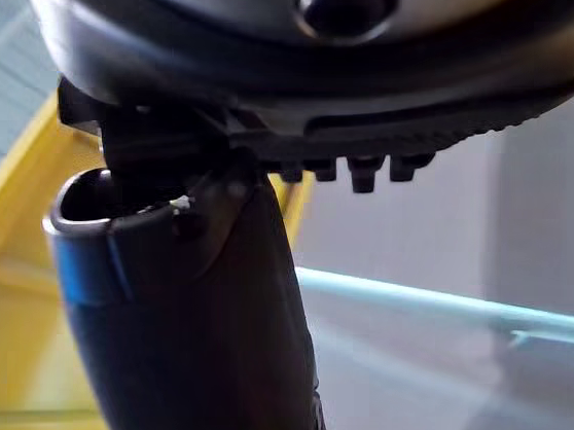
The z-distance from the camera to the spot at pixel <178, 201> is 5.7 centimetres.
The camera is separated from the spot at pixel <281, 421> by 7.6 centimetres.
Seen from the camera, the spot at pixel <263, 320> lies at a depth of 7.1 centimetres.
Between the spot at pixel <178, 201> and the spot at pixel <263, 320>, the distance is 3.3 centimetres.
